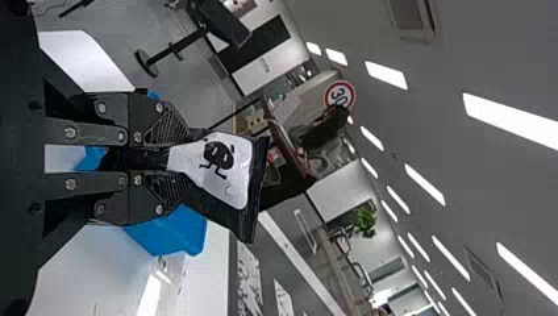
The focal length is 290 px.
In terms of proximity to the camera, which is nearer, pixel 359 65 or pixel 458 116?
pixel 458 116

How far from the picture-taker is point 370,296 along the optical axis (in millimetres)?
7078

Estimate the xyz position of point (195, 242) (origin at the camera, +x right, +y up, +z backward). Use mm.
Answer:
(-147, -145, -480)

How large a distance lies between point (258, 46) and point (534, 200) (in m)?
6.051

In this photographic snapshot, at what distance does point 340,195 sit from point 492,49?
5531mm

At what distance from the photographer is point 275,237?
13.464 ft

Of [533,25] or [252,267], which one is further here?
[252,267]

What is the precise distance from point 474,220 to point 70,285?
473.8 cm

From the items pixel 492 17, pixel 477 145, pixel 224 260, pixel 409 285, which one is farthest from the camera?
pixel 409 285

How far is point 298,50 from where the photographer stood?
701.7 centimetres

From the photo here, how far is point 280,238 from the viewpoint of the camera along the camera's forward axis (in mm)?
4319

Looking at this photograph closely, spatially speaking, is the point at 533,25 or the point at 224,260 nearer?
the point at 224,260

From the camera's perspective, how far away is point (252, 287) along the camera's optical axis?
256.3 centimetres

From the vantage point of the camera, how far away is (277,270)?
135.13 inches

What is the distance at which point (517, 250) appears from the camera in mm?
3419

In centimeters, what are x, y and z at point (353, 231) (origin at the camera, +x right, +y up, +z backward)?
(181.3, -191.2, -734.8)

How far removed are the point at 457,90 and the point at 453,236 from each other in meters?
3.041

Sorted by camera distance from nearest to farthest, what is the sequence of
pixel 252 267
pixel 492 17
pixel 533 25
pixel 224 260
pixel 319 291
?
pixel 224 260, pixel 533 25, pixel 492 17, pixel 252 267, pixel 319 291

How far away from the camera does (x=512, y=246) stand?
11.391 feet

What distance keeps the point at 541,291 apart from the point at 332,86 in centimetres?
350.8

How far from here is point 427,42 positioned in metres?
2.955

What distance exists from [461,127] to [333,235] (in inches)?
189.15

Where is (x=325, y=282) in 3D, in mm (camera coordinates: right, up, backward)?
(789, -2318, -5253)
